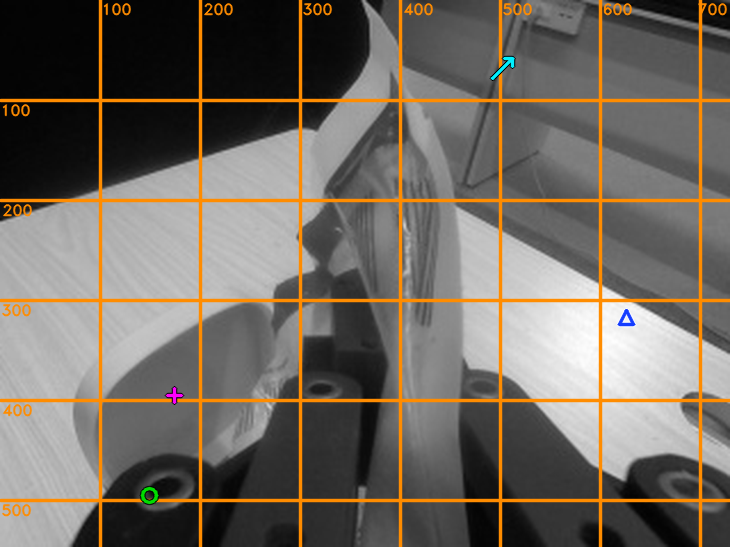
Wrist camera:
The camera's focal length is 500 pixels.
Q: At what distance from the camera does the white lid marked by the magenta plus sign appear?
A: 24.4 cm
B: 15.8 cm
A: B
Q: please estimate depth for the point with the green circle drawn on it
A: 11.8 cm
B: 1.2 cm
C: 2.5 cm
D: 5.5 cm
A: D
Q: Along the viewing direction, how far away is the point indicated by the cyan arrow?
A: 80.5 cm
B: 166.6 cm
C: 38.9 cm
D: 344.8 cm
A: B
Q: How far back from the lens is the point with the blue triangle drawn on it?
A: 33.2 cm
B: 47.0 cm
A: B
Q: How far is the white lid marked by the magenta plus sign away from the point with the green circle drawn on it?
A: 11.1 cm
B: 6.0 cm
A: A
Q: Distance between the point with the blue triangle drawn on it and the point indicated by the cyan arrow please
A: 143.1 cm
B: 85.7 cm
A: A
